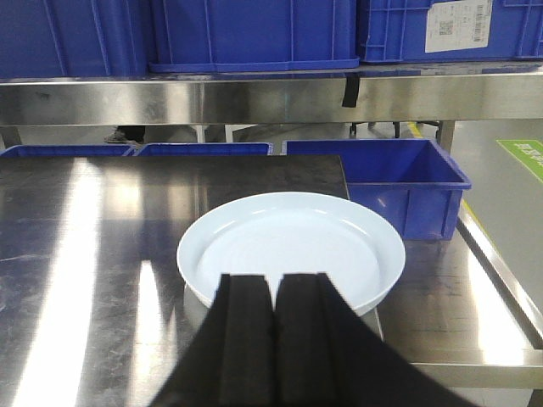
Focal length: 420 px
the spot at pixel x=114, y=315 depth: 30.8cm
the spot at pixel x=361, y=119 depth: 56.2cm
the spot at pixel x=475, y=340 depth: 83.3cm
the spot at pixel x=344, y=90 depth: 54.1cm
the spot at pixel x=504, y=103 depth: 53.8cm
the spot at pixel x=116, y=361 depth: 27.0cm
